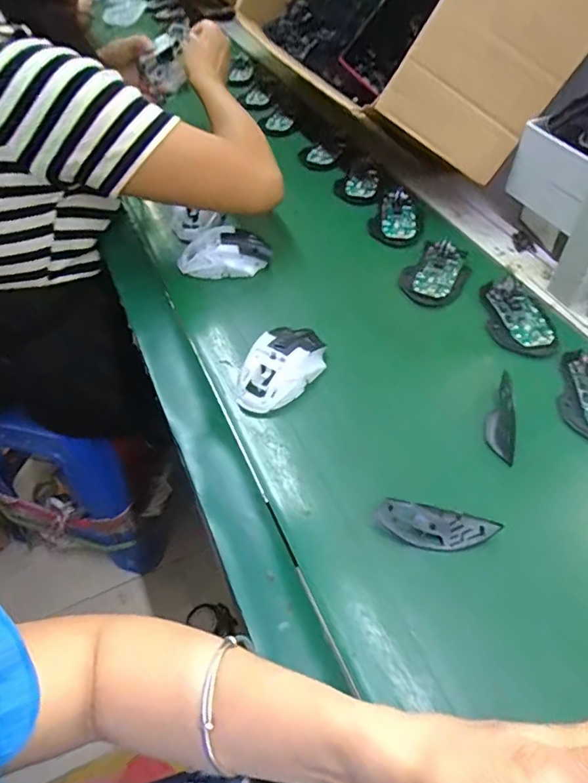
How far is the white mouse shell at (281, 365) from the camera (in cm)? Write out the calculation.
Edge pixels: (239, 369), (325, 369)
Actual span ~ 8.8 cm
Span in pixels = 325 - 239 = 86 px
Focal length ~ 520 px
Distance = focal length * actual span / span in pixels = 520 * 8.8 / 86 = 53.2 cm
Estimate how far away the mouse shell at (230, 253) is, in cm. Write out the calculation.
Edge pixels: (182, 253), (271, 253)
Actual span ~ 11.4 cm
Span in pixels = 271 - 182 = 89 px
Distance = focal length * actual span / span in pixels = 520 * 11.4 / 89 = 66.6 cm
